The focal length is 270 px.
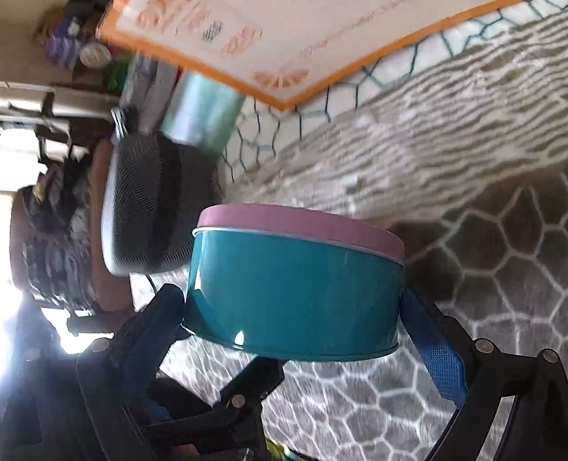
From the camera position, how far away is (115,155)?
8.84 inches

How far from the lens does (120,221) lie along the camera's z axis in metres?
0.224

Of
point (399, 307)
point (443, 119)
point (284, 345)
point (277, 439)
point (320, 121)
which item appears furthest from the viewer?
point (277, 439)

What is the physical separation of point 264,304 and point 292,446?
0.770 feet

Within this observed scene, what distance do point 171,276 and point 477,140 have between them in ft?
1.285

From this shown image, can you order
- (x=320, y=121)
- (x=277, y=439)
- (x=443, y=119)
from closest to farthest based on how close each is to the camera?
1. (x=443, y=119)
2. (x=320, y=121)
3. (x=277, y=439)

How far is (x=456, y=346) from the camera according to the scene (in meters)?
0.067

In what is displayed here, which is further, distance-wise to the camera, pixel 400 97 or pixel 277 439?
pixel 277 439

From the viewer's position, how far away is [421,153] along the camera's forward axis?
0.472 feet

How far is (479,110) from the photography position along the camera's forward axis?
11.6 centimetres

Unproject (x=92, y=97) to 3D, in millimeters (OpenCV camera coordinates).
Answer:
(-1072, -711, 1110)

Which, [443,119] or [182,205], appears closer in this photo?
[443,119]

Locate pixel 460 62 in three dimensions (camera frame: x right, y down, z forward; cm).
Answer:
(10.9, -10.2, 11.8)

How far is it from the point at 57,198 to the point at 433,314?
1.321 m

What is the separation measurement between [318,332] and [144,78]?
479 mm

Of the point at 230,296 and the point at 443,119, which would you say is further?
the point at 443,119

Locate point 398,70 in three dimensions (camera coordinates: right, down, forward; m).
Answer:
(0.077, -0.106, 0.149)

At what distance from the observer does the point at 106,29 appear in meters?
0.091

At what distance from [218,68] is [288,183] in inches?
4.18

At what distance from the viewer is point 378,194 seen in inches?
6.51

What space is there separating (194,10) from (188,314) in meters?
0.142

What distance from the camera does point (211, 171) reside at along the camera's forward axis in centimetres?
28.1

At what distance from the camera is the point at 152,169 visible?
22.7 cm
